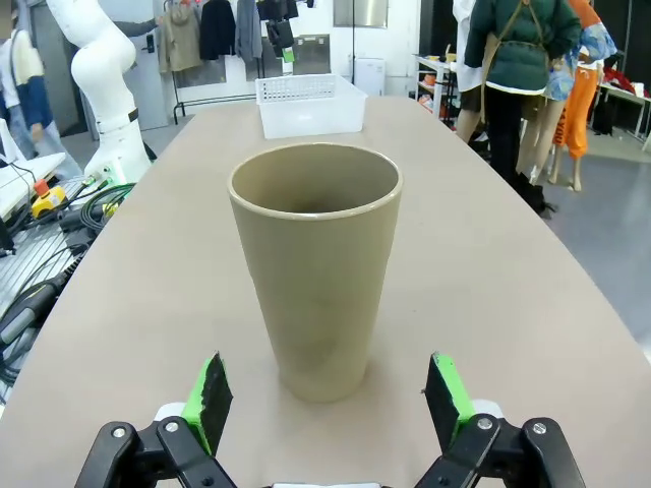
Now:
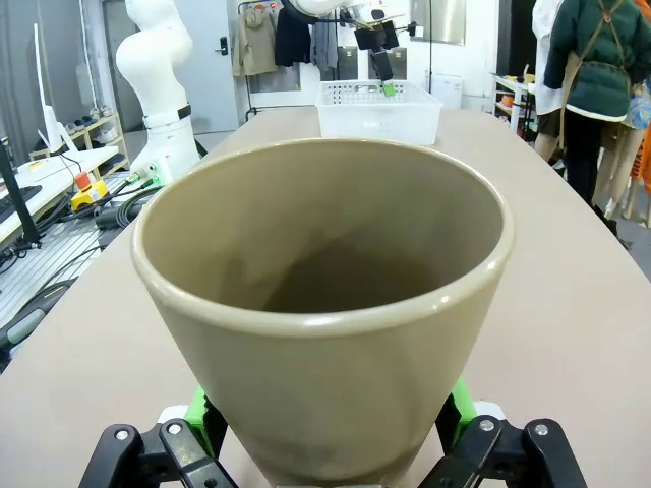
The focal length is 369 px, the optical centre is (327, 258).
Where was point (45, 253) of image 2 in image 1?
[14, 260]
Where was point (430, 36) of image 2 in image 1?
[353, 20]
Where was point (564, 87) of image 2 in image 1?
[483, 66]
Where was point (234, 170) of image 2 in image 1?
[261, 164]
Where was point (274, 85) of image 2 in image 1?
[200, 79]
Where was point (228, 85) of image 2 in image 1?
[155, 82]
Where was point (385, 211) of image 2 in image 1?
[340, 182]
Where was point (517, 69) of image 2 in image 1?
[439, 48]
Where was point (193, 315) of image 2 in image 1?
[282, 221]
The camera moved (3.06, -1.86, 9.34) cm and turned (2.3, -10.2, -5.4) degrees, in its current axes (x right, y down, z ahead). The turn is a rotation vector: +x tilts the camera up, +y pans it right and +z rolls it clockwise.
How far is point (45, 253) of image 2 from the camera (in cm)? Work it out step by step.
In image 1: (14, 260)
Lens distortion: too large to triangulate
Depth ≈ 63.9 cm
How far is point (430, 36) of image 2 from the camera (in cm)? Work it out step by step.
In image 1: (353, 20)
Lens distortion: too large to triangulate
Depth ≈ 313.9 cm
